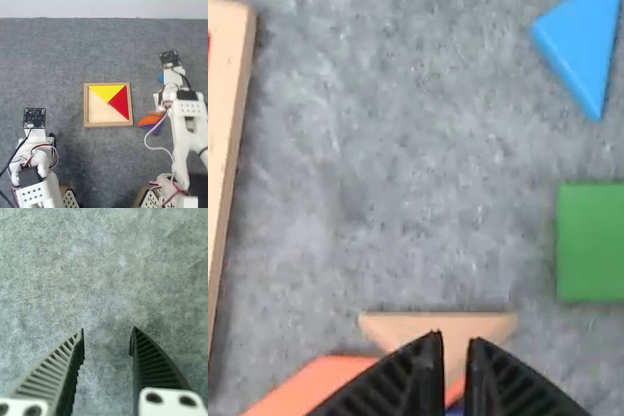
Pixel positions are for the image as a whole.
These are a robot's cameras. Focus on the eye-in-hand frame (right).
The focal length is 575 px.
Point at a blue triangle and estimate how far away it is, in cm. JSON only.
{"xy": [584, 32], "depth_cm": 17.0}
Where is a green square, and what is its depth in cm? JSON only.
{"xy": [618, 241], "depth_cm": 17.2}
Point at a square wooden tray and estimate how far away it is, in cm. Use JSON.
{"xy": [221, 211], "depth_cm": 16.5}
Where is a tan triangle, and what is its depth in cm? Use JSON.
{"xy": [405, 328], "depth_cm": 17.5}
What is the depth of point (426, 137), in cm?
17.6
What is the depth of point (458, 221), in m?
0.177
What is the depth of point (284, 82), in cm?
17.3
